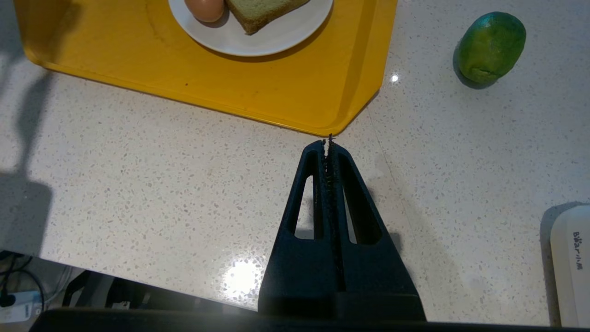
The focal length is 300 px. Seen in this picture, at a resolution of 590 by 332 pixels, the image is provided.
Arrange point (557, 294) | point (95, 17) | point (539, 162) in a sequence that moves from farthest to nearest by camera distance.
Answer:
point (95, 17), point (539, 162), point (557, 294)

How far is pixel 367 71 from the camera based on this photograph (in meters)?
0.32

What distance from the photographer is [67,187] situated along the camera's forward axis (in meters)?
0.31

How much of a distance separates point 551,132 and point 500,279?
18.6cm

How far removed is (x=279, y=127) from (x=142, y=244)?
0.19 meters

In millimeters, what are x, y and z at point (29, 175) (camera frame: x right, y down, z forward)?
(-284, 10, 313)

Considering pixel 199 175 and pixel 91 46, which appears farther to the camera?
pixel 91 46

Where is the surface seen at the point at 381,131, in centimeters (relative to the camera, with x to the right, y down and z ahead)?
(9.7, -4.0, 33.7)

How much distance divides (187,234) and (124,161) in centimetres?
10.7

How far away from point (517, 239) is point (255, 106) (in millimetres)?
319

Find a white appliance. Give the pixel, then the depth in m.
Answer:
(571, 268), 0.270 m

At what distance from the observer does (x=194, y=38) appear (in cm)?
34.2

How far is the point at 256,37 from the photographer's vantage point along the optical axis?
1.160 ft

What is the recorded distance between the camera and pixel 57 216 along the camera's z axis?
0.30 meters

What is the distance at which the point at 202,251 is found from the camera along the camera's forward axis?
11.77 inches

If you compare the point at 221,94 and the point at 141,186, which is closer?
the point at 141,186

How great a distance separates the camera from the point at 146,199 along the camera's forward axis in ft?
1.02

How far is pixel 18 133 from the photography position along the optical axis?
324mm
